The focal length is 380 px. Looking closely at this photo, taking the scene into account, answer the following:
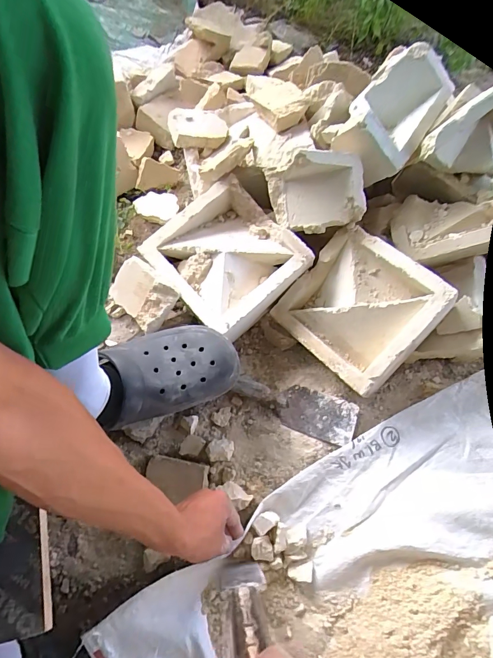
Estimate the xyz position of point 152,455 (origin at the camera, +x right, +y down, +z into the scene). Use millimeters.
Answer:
(-141, 190, 573)

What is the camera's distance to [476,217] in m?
0.593

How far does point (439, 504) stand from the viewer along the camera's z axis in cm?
55.3

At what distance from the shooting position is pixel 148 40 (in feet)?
3.273

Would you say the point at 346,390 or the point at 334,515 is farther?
the point at 346,390

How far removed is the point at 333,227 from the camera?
605 mm

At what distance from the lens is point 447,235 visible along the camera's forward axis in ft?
1.970

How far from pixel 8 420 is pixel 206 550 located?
0.926 feet

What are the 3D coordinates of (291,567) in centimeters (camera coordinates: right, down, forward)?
(6.2, 32.6, 52.5)

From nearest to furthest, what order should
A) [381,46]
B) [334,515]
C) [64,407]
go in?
[64,407]
[334,515]
[381,46]

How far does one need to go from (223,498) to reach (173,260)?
0.363m

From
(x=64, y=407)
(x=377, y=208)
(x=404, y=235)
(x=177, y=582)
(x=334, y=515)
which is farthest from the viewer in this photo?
(x=377, y=208)

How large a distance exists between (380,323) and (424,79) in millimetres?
401

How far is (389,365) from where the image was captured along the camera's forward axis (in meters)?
0.547

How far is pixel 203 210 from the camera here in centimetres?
62.5

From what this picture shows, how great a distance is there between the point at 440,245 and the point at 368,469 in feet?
1.183

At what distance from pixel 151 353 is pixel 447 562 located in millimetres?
496

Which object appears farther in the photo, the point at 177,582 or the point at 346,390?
the point at 346,390

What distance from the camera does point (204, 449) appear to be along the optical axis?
56.9 centimetres

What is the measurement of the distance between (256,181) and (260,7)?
2.330 feet

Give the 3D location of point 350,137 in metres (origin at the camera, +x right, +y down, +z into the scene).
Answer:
(0.154, -0.282, 0.565)

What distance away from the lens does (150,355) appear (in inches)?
19.93

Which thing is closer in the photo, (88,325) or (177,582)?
(88,325)
